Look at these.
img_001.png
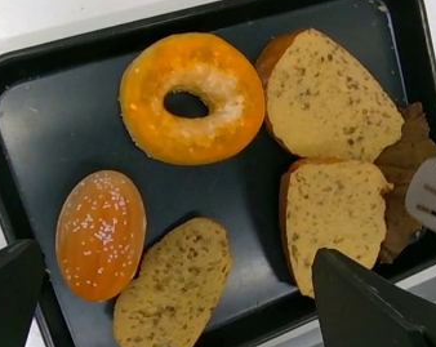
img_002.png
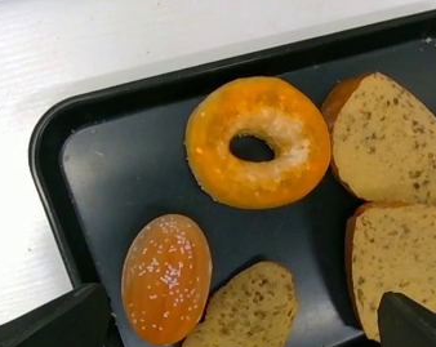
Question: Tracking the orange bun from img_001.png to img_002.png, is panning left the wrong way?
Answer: Yes

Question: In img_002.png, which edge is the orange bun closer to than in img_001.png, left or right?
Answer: Right

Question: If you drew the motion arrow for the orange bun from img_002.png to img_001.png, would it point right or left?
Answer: Left

